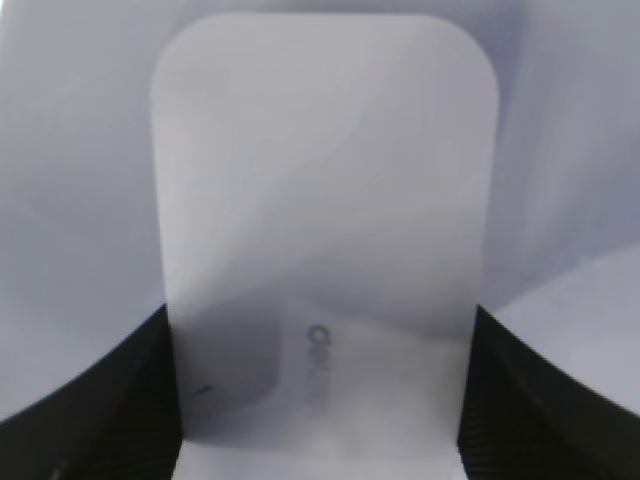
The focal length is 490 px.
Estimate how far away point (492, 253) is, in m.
0.13
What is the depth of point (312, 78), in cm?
8.3
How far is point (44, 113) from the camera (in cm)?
12.6
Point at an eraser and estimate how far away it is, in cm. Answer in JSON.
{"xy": [320, 200], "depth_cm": 8.9}
